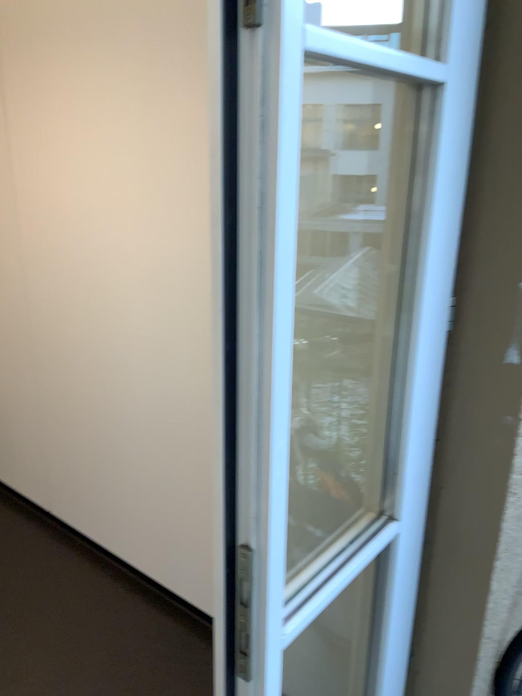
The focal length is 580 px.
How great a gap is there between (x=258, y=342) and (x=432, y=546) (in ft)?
2.66

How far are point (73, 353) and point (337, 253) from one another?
1.25 meters

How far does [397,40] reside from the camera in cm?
96

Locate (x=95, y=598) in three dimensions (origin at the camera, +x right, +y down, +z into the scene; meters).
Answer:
(-0.62, 0.97, 2.19)

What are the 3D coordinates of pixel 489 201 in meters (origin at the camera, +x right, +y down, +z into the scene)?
(0.41, -0.25, 1.03)

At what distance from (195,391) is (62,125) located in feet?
3.20

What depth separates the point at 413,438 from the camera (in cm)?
113

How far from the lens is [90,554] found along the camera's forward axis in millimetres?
2434

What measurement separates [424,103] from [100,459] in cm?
179

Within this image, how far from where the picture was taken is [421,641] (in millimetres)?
1339

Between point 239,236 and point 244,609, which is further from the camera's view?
point 244,609

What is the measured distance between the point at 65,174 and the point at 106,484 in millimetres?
1156

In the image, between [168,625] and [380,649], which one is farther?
[168,625]

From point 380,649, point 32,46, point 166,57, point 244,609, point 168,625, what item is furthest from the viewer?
point 168,625

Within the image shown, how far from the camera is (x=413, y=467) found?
1165 millimetres

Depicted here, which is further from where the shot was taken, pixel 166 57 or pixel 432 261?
pixel 166 57

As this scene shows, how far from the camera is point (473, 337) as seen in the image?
110 cm

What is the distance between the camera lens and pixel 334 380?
1408mm

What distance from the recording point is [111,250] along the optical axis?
6.21 ft

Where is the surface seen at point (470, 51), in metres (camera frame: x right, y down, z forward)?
(0.32, -0.44, 0.88)

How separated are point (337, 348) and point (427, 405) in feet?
1.05

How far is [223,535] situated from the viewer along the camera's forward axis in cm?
77

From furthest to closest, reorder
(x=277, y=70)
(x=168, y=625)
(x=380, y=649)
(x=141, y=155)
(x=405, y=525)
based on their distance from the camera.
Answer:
(x=168, y=625)
(x=141, y=155)
(x=380, y=649)
(x=405, y=525)
(x=277, y=70)
